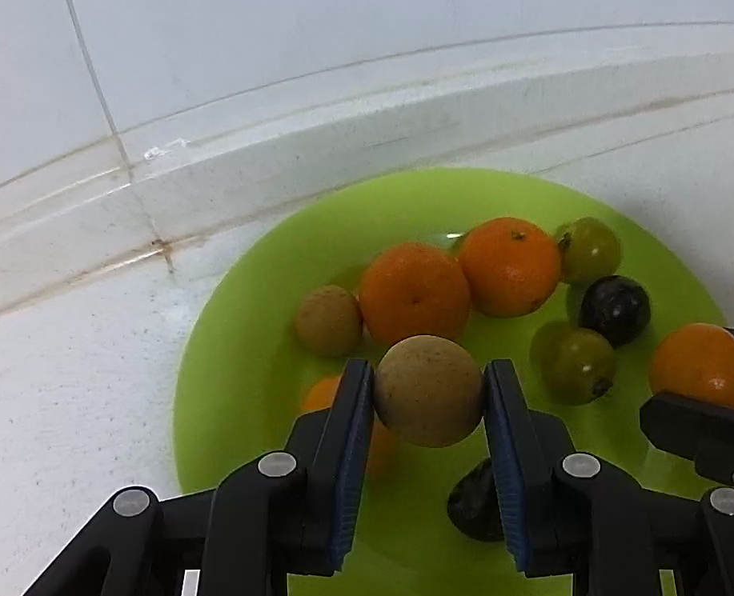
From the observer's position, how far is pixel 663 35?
0.832ft

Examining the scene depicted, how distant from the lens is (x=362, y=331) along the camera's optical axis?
0.180 meters

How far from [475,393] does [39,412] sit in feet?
0.639

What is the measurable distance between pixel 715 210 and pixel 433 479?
0.726ft

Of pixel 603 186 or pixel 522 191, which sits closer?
pixel 522 191

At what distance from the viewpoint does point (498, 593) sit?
0.436ft

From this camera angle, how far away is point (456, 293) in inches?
6.77

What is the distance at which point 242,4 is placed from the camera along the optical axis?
0.563 ft

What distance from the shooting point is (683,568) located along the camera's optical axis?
0.058m

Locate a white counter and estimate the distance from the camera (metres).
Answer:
[34, 409], 0.186 metres

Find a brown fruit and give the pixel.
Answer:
(427, 390)

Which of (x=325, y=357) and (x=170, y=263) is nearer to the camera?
(x=325, y=357)

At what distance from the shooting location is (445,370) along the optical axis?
0.350ft

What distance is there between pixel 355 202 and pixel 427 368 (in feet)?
0.417

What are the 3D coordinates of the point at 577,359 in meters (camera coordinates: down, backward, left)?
(0.022, -0.158, -0.072)

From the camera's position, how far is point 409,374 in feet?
0.350

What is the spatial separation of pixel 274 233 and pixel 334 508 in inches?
5.94

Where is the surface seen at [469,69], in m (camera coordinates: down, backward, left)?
(-0.118, -0.232, -0.051)

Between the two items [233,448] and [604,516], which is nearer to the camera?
[604,516]
